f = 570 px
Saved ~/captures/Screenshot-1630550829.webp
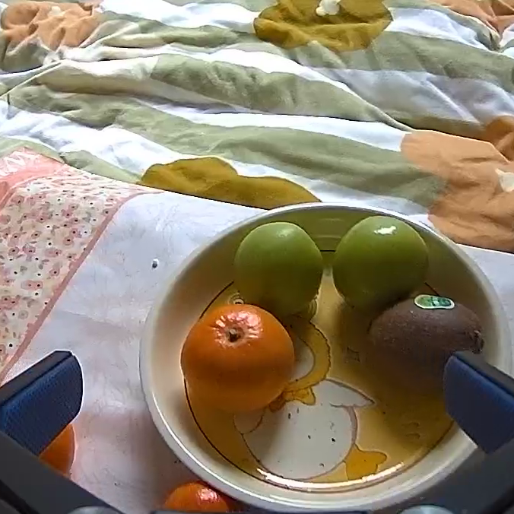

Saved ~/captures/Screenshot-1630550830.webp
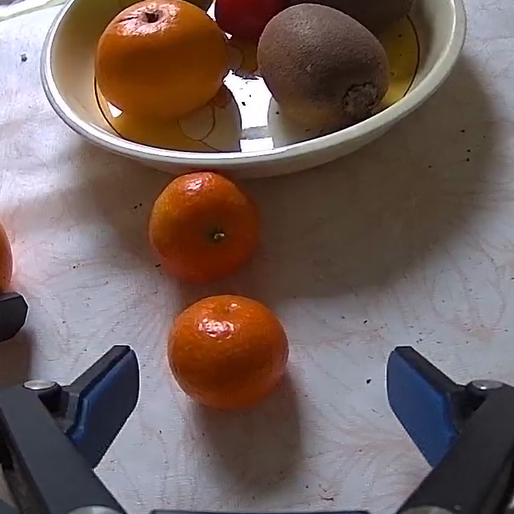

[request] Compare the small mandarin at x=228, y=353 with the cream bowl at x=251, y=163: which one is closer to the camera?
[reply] The small mandarin
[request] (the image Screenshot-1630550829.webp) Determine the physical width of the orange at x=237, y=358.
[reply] 2.3 inches
